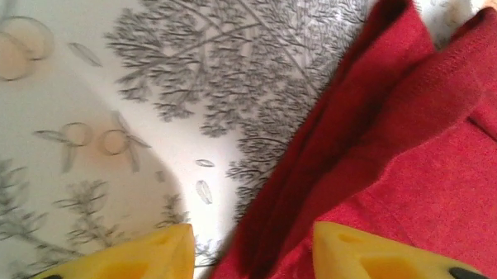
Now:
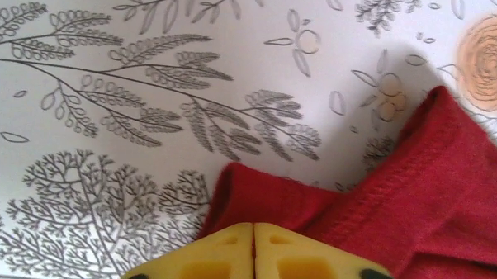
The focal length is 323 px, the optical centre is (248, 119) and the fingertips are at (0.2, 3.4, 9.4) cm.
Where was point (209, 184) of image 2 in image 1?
[368, 6]
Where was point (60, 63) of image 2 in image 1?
out of view
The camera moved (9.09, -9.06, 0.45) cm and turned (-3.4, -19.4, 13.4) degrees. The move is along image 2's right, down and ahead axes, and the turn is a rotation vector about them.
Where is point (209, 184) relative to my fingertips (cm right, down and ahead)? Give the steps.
Same point in image 1: (368, 6)
Lens distortion: small
Corrected for the turn = (368, 6) rotated by (3.4, 19.4, -13.4) degrees = (479, -87)
Shift in y = -87 - 184 = -271 px
Pixels from centre = -87 - 119 = -206 px
Depth = (focal length × move down - pixels from centre × move ahead) / shift = (323 × (-9.06) - (-206) × 0.45) / (-271) = (-2926.38 - (-92.7)) / (-271) = -2833.68 / (-271) = 10.5 cm
Right of the camera = (x - centre x) × depth / focal length = (209 - 248) × 10.5 / 323 = -1.3 cm
Down from the camera = (y - centre y) × depth / focal length = (184 - 119) × 10.5 / 323 = 2.1 cm
From the fingertips = (right, down, depth) - fingertips = (-1.3, 2.1, 10.5) - (0.2, 3.4, 9.4) = (-1.5, -1.3, 1.1) cm
Is that point where the fingertips would close? no
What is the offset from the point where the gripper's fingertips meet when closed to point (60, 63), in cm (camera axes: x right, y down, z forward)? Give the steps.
Same point in image 1: out of view, so can't triangulate
Depth ≈ 8.7 cm
Right of the camera = (x - centre x) × depth / focal length = (60 - 248) × 8.7 / 323 = -5.1 cm
Down from the camera = (y - centre y) × depth / focal length = (63 - 119) × 8.7 / 323 = -1.5 cm
From the fingertips = (right, down, depth) - fingertips = (-5.1, -1.5, 8.7) - (0.2, 3.4, 9.4) = (-5.3, -4.9, -0.7) cm
Is that point where the fingertips would close? no
